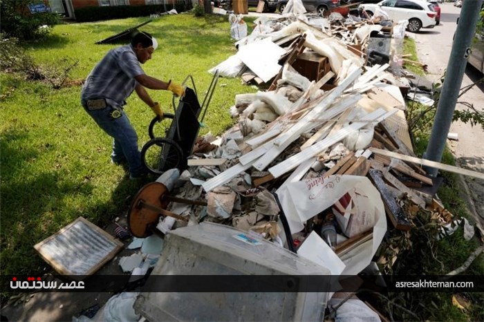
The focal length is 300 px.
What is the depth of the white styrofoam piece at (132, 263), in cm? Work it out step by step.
Edges: (118, 264), (143, 257)
Actual span: about 28.3 cm
Span in pixels = sqrt((143 - 118)^2 + (264 - 257)^2) = 26 px
Distance = focal length * actual span / span in pixels = 300 * 28.3 / 26 = 326.5 cm
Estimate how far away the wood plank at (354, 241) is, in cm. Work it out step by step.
Edges: (333, 250), (372, 234)
Actual span: about 41.7 cm
Span in pixels = sqrt((372 - 333)^2 + (250 - 234)^2) = 42 px
Distance = focal length * actual span / span in pixels = 300 * 41.7 / 42 = 297.9 cm
